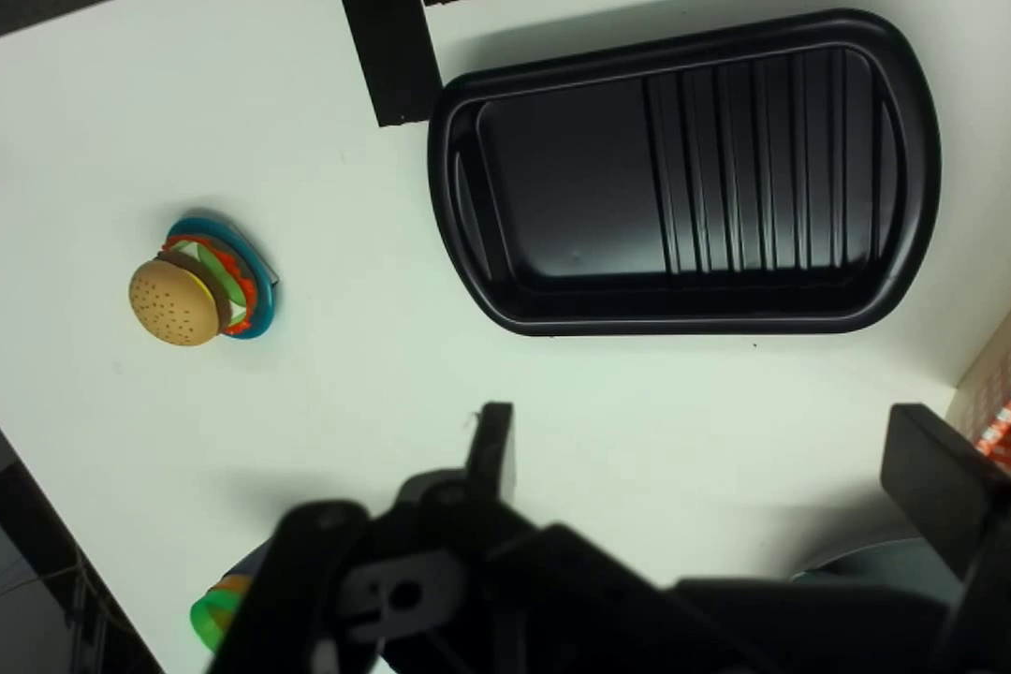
**If a label said the black tray at <569, 197> is longer than the burger toy, would the label be inaccurate?**
No.

**If held right in front of the wrist camera, which would block less of the view, the black tray at <569, 197> or the burger toy?**
The burger toy.

